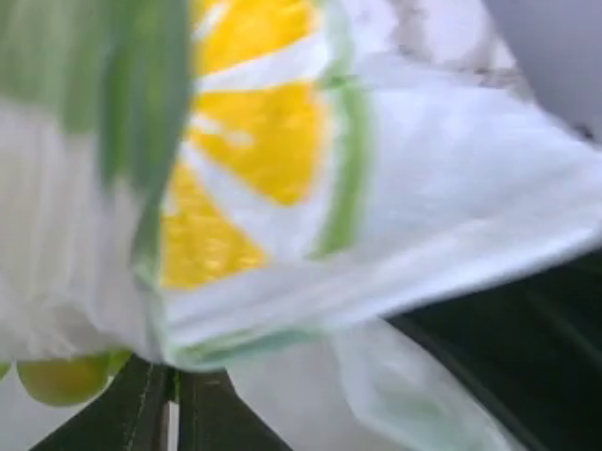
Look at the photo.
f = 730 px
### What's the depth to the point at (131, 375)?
4.5 in

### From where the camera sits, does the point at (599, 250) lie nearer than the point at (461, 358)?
yes

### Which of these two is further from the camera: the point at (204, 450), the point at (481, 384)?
the point at (481, 384)

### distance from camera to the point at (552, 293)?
4.8 in

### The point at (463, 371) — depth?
5.5 in

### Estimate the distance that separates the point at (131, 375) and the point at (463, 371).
2.5 in

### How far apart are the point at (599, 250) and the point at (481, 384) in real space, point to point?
1.5 in

